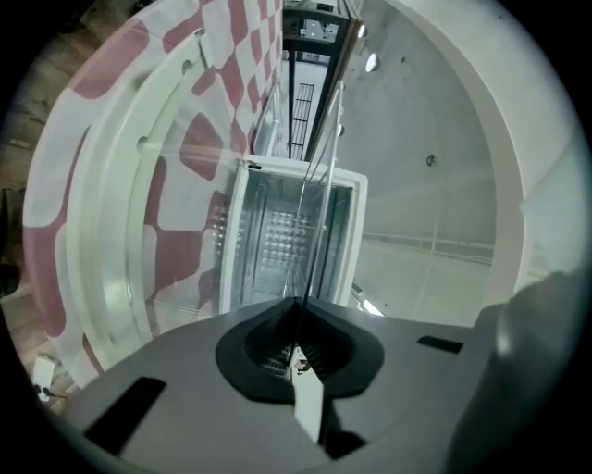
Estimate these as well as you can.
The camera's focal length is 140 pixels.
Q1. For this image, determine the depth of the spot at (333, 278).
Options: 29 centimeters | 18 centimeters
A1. 29 centimeters

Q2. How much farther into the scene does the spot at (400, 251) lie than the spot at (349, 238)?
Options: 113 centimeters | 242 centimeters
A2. 242 centimeters

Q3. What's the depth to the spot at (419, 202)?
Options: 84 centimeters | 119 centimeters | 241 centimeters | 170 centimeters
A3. 241 centimeters

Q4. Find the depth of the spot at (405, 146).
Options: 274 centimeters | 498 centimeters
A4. 274 centimeters

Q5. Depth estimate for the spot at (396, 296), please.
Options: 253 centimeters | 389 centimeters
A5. 253 centimeters

